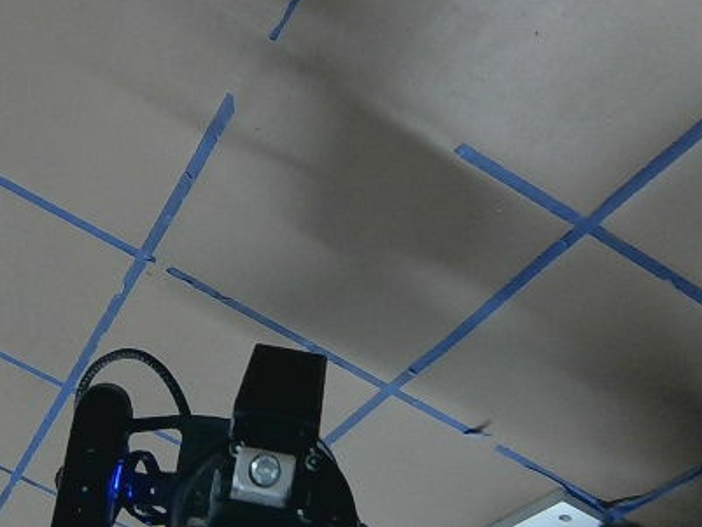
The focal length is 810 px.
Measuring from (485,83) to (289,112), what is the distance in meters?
0.126

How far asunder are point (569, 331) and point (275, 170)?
247 millimetres

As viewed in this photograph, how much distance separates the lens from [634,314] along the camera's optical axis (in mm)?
591

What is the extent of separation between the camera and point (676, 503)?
2.414 ft

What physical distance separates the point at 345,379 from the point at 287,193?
20.4 cm

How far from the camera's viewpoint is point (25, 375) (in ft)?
2.648

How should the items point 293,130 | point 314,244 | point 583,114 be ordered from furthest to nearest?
1. point 314,244
2. point 293,130
3. point 583,114

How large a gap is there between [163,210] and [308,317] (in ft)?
0.480

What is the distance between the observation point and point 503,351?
64.4cm

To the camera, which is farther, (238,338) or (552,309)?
(238,338)

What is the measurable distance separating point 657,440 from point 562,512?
0.417ft

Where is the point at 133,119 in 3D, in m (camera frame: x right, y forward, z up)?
(-0.150, 0.553, 0.100)

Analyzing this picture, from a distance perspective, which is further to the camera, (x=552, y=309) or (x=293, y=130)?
(x=552, y=309)

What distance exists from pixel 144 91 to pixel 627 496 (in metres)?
0.540

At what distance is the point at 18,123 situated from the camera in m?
0.575

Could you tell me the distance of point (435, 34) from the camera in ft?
1.544

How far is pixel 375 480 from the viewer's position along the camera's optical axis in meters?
0.810

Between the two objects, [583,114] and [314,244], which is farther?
[314,244]

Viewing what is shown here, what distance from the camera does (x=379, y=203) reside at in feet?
1.853

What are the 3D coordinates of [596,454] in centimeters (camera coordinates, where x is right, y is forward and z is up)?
(20.6, 71.1, -16.2)

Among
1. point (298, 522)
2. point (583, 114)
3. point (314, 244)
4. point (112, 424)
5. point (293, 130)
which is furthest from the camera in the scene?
point (314, 244)

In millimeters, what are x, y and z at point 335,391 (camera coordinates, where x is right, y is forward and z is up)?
(-14, 720, -113)

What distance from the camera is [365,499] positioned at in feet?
2.747
